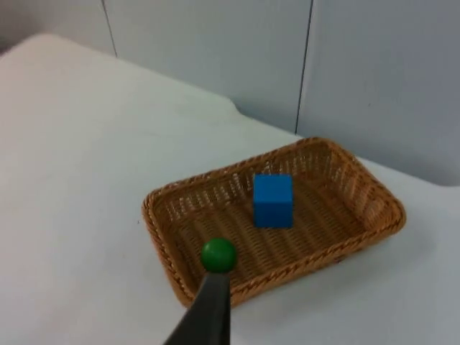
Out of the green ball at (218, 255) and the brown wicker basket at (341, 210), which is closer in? the green ball
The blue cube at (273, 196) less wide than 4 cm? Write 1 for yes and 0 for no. 0
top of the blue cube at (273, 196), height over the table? ~6.8 cm
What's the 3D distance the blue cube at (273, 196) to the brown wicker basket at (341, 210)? ~11.4 cm
